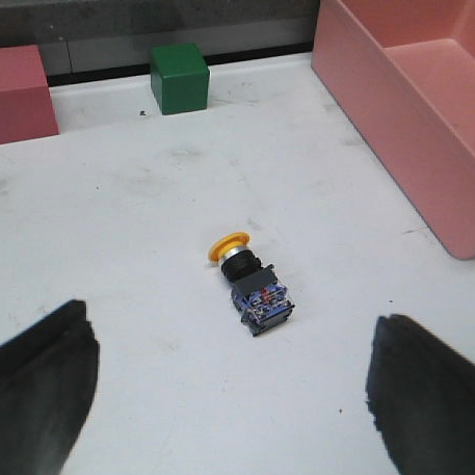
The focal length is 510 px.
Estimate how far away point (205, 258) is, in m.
0.432
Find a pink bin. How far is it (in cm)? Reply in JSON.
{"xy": [457, 88], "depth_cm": 60.7}
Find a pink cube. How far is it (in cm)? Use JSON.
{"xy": [9, 83], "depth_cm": 43.6}
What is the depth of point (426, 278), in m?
0.446
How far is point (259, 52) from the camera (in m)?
0.597
